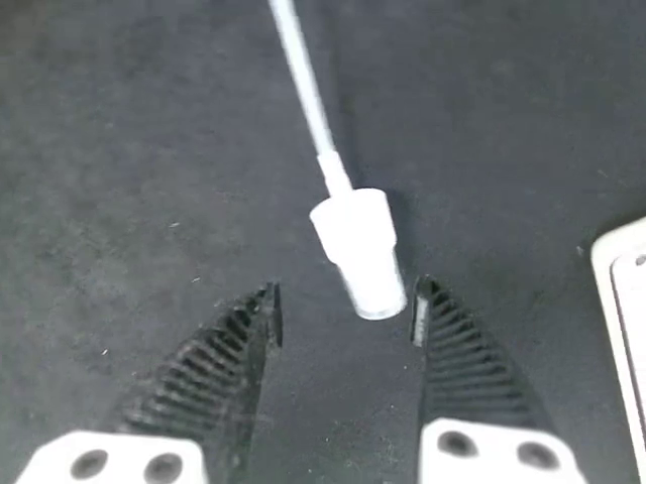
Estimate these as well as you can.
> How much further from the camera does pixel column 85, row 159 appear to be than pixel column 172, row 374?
5.8 cm
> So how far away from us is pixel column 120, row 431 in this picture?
8.0 cm
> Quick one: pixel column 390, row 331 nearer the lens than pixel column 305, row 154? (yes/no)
No
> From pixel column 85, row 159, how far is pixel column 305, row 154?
7.2 cm
